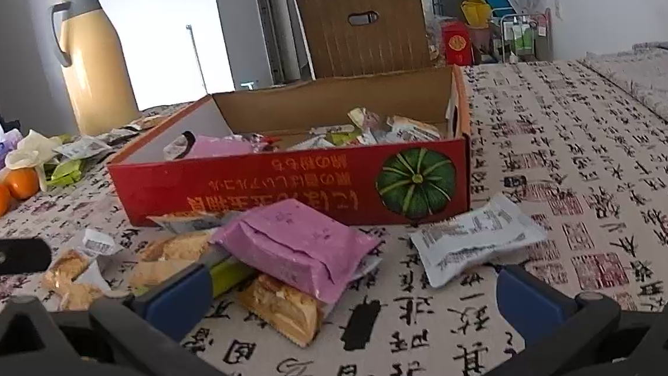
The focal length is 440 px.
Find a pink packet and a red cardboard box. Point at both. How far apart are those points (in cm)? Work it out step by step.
Pink packet: at (304, 249), depth ≈ 25.1 cm
Red cardboard box: at (379, 182), depth ≈ 31.5 cm
Gap across the image ≈ 5.9 cm
Depth gap = 31.5 − 25.1 = 6.4 cm
Straight-line distance = √(gap across the image² + depth gap²) = √(5.9² + 6.4²) = 8.7 cm
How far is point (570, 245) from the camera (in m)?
0.269
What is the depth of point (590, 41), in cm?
141.8
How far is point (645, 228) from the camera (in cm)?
26.4
